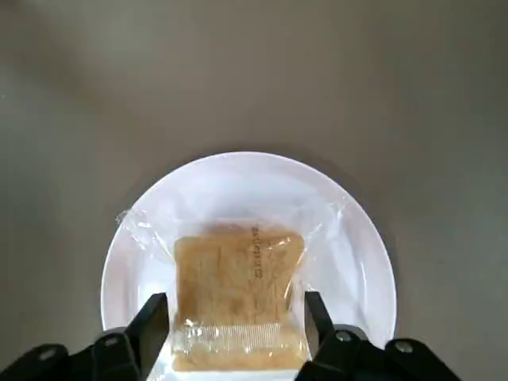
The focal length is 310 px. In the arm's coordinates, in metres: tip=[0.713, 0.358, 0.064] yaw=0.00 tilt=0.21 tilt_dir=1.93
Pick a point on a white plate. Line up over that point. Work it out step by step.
White plate: at (367, 305)
Going straight down, the gripper lands at: (241, 294)
Offset right in the picture ≈ 0.075 m
Offset up in the picture ≈ -0.013 m
Picture right, in the arm's axes = (cos(yaw), sin(yaw)) = (cos(0.00), sin(0.00)) = (1.000, 0.000)
Picture up, in the arm's axes = (-sin(yaw), cos(yaw)) = (0.000, 1.000)
Move = offset right × picture right + offset up × picture up = 0.075 × (1.000, 0.000) + (-0.013) × (0.000, 1.000) = (0.075, -0.013) m
Goal = tip + move = (0.713, 0.358) + (0.075, -0.013) = (0.788, 0.345) m
Distance to move = √(0.075² + (-0.013)²) = 0.076 m
Lined up already (within 0.02 m)? 0.076 ≥ 0.02, so no
